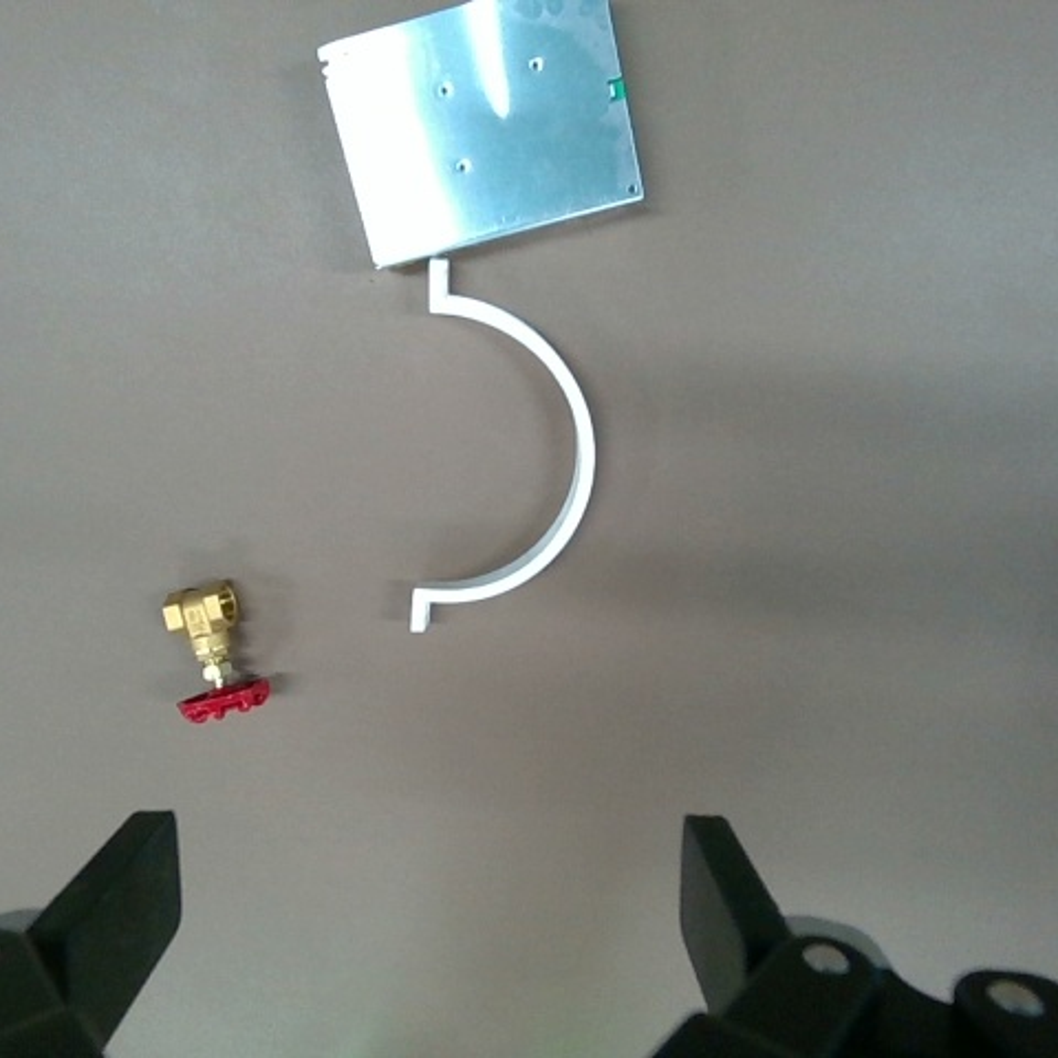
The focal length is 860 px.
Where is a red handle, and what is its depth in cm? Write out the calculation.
Position in the image: (225, 702)
Endpoints: (182, 712), (267, 691)
Apparent size = sqrt((267 - 182)^2 + (712 - 691)^2) = 88 px
Actual size ≈ 4.8 cm
Distance from the camera = focal length * actual size / apparent size = 860 * 4.8 / 88 = 46.9 cm
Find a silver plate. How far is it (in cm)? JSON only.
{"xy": [481, 126], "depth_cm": 38.8}
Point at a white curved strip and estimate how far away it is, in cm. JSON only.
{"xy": [585, 463], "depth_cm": 44.5}
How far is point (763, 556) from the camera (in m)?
0.482
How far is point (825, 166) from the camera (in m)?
0.423
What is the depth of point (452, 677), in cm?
50.9
